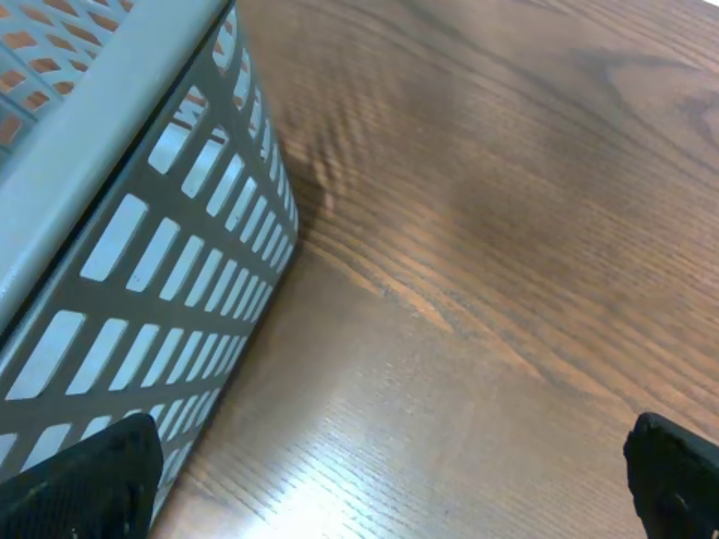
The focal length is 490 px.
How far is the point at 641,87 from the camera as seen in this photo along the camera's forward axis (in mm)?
383

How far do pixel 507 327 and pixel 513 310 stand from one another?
0.043ft

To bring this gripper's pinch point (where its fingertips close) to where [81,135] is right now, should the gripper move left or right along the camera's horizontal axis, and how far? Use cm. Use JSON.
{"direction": "left", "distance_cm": 7.0}

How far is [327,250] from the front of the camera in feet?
1.26

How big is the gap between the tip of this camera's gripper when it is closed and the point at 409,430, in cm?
26.8

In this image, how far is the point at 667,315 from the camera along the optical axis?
1.125 feet

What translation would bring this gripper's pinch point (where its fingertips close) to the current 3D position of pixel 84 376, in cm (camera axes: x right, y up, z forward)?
(-9.1, 0.0, 6.3)

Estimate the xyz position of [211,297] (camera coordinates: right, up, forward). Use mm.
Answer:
(-72, -14, 243)

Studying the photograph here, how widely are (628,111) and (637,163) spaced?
46mm

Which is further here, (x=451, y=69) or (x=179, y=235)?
(x=451, y=69)

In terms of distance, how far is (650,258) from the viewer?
35.3cm

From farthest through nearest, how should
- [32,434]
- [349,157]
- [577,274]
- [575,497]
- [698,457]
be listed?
1. [349,157]
2. [577,274]
3. [575,497]
4. [32,434]
5. [698,457]

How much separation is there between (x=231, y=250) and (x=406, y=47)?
0.27m

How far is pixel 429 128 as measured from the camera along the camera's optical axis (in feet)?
1.30

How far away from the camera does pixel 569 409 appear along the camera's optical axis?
33.7 cm

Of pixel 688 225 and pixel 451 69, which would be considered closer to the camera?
pixel 688 225

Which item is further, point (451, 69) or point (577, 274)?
point (451, 69)

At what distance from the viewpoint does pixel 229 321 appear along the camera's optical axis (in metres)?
0.29

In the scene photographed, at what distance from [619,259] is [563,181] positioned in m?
0.07

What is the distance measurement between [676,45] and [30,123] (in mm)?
529

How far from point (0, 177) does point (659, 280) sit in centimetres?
51.1

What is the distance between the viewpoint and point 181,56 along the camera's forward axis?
12.4 centimetres

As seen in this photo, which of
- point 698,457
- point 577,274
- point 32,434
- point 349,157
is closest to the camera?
point 698,457

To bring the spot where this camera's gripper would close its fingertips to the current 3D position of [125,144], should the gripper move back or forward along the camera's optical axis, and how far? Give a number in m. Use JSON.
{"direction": "forward", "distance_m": 0.025}

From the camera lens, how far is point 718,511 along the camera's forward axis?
6.4 centimetres

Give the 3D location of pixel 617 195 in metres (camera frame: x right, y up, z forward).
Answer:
(0.202, 0.058, 0.366)

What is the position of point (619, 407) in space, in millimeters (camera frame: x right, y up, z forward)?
(185, -99, 333)
